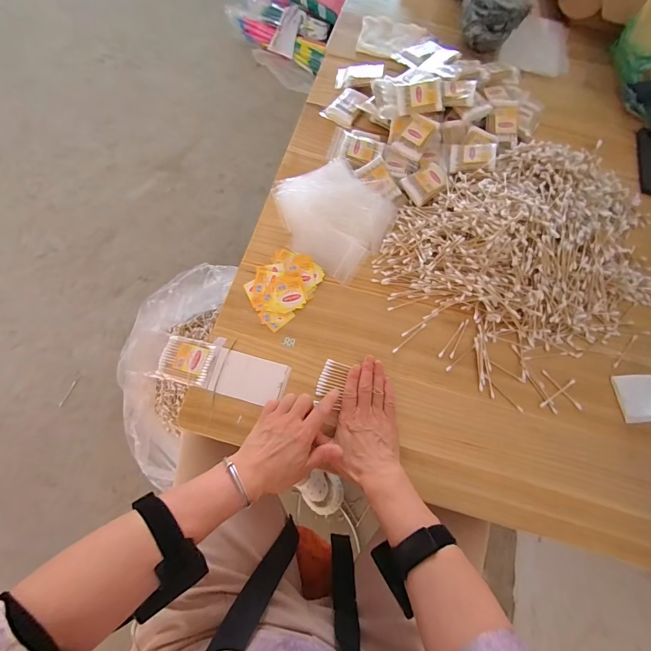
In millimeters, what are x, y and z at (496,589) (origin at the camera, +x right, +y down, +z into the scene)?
(385, 595, 739)

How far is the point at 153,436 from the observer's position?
76.1 cm

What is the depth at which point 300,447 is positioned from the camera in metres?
0.387

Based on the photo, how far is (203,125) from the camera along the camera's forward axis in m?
1.136

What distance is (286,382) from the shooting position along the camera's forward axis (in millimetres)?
460

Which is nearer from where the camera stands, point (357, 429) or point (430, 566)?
point (430, 566)

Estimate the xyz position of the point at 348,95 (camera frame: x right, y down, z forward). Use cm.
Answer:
(4.4, -43.5, 62.0)

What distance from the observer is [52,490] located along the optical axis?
0.951m

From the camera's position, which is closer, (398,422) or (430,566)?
(430,566)

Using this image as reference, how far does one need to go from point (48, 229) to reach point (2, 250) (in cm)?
15.9

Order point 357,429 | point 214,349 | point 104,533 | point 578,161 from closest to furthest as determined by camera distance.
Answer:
point 104,533, point 357,429, point 214,349, point 578,161

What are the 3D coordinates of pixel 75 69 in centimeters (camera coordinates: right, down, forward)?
(-106.8, -109.7, 140.3)

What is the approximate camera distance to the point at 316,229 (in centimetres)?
51.1

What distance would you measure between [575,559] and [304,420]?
64.2 centimetres

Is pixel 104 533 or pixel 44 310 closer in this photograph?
pixel 104 533

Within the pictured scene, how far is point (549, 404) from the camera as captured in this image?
0.462m

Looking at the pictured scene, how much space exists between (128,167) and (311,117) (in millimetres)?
926

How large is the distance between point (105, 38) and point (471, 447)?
6.582 ft

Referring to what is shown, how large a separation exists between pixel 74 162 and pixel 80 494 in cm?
120.7

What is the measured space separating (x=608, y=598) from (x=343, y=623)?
1.692 feet

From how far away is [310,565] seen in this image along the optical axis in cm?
45.6

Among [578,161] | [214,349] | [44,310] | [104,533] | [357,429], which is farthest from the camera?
[44,310]

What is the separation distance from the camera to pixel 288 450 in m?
0.380
